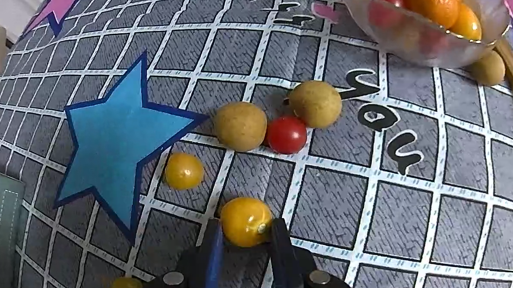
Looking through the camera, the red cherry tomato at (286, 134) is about 13 cm away.
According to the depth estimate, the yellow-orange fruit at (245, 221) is 12 cm from the camera.
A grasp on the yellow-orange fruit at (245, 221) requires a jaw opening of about 2 cm.
